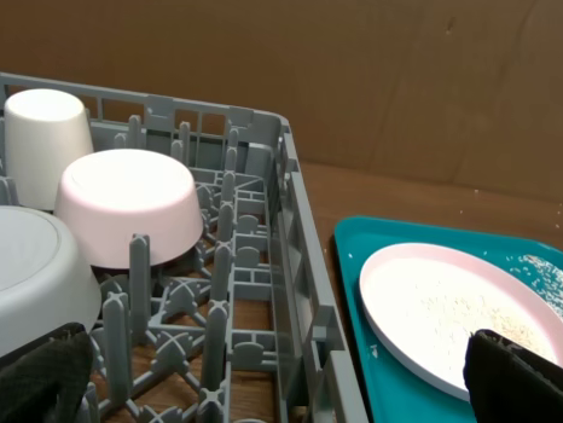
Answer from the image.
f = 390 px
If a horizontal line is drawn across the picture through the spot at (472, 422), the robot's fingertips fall above it.
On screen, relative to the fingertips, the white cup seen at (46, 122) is higher.
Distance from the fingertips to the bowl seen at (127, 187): 22.9 centimetres.
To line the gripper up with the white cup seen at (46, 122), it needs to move 17.9 centimetres to the left.
